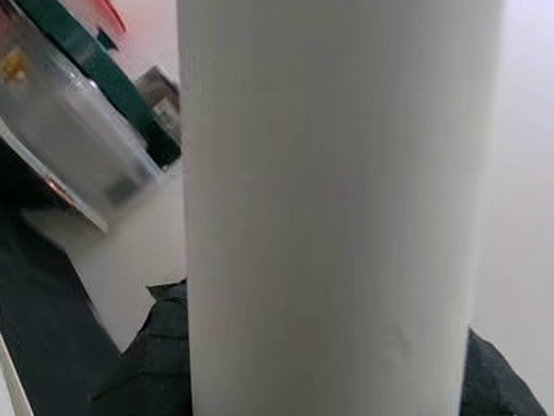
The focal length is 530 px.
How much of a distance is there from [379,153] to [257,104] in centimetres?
1.4

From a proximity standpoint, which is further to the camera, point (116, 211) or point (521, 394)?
point (116, 211)

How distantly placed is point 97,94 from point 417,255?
0.826 m

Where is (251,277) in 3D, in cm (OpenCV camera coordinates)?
(-0.3, 0.8, 5.8)

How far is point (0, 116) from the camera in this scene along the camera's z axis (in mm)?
770

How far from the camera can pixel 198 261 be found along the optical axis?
2.43 inches

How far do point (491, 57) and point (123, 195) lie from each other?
94.1 centimetres

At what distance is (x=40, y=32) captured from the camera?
0.816 meters

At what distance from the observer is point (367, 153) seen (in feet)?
0.186

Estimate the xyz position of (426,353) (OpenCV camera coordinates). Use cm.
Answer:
(1.7, 1.6, 5.8)

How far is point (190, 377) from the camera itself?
65 mm

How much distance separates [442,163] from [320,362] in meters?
0.026

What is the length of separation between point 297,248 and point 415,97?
0.80 inches

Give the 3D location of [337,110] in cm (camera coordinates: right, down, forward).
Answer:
(0.6, -1.0, 5.6)

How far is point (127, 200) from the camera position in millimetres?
962

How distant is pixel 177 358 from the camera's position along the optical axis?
68 millimetres

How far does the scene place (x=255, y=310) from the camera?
57 mm

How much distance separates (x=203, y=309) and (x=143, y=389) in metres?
0.014

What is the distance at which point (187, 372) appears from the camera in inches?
2.60

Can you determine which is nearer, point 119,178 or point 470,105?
point 470,105

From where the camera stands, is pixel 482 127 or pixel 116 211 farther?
pixel 116 211
